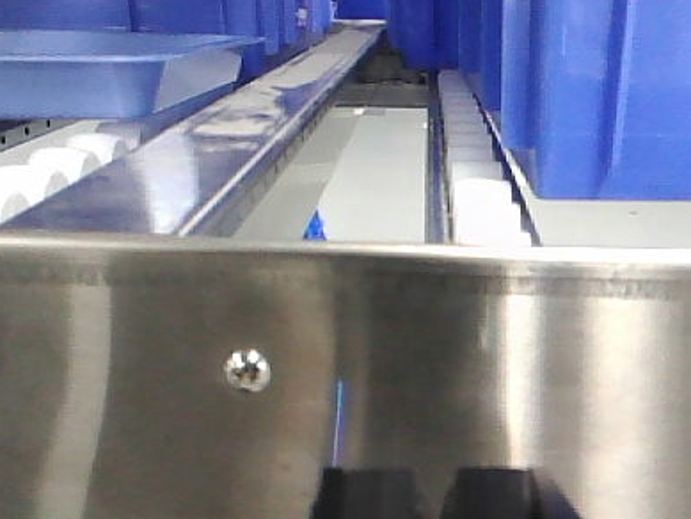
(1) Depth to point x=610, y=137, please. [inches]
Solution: 11.6
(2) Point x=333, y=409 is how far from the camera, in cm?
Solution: 18.8
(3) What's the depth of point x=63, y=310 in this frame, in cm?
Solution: 18.8
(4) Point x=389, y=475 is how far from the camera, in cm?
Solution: 10.4
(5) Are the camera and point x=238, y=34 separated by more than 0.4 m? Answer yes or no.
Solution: Yes.
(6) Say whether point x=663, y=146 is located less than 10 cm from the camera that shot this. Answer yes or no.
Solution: No.
